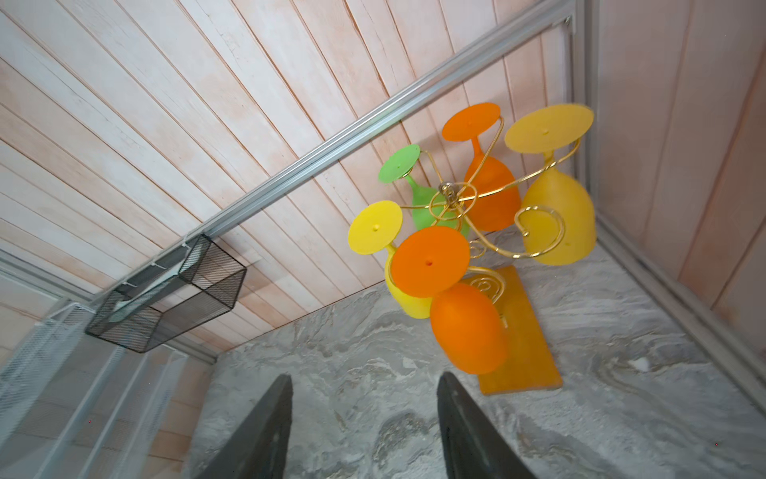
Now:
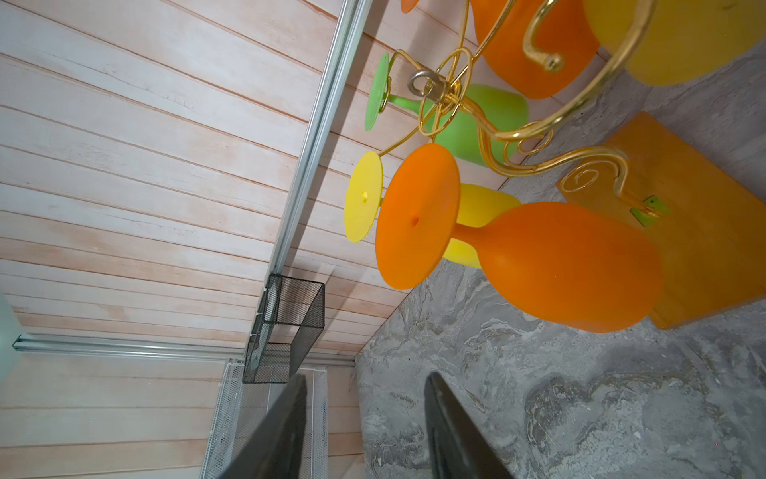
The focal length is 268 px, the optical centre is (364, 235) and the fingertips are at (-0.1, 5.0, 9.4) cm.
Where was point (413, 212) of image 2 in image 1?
[429, 257]
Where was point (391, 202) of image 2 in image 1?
[412, 243]
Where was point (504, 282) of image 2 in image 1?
[443, 322]
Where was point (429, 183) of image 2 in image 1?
[450, 249]
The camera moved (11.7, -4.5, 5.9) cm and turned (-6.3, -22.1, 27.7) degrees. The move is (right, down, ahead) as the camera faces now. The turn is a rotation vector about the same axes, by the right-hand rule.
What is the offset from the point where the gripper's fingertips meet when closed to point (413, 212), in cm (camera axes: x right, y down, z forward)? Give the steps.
Same point in image 1: (429, 257)
Lens distortion: small
Without the rotation = (429, 257) rotated by (6.3, 22.1, -27.7) degrees = (549, 162)
Disparity in x = 549 - 413 = 136 px
Pixels from centre = 549 - 364 = 185 px
Depth = (focal length * move right - pixels from centre * move ahead) / disparity = (268 * 11.7 - 185 * 5.9) / 136 = (3135.6 - 1091.5) / 136 = 2044.1 / 136 = 15.0 cm
Right of the camera = (x - centre x) * depth / focal length = (413 - 364) * 15.0 / 268 = 2.7 cm
Down from the camera = (y - centre y) * depth / focal length = (212 - 235) * 15.0 / 268 = -1.3 cm
From the fingertips = (right, down, depth) - fingertips = (2.7, -1.3, 15.0) - (-0.1, 5.0, 9.4) = (2.8, -6.3, 5.6) cm
Would the fingertips close on that exact spot? no
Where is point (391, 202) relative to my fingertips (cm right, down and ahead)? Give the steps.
Same point in image 1: (412, 243)
Lens distortion: small
Without the rotation = (412, 243) rotated by (6.3, 22.1, -27.7) degrees = (520, 158)
Disparity in x = 520 - 391 = 129 px
Pixels from centre = 520 - 364 = 156 px
Depth = (focal length * move right - pixels from centre * move ahead) / disparity = (268 * 11.7 - 156 * 5.9) / 129 = (3135.6 - 920.4) / 129 = 2215.2 / 129 = 17.2 cm
Right of the camera = (x - centre x) * depth / focal length = (391 - 364) * 17.2 / 268 = 1.7 cm
Down from the camera = (y - centre y) * depth / focal length = (202 - 235) * 17.2 / 268 = -2.1 cm
From the fingertips = (right, down, depth) - fingertips = (1.7, -2.1, 17.2) - (-0.1, 5.0, 9.4) = (1.8, -7.1, 7.8) cm
Would the fingertips close on that exact spot? no
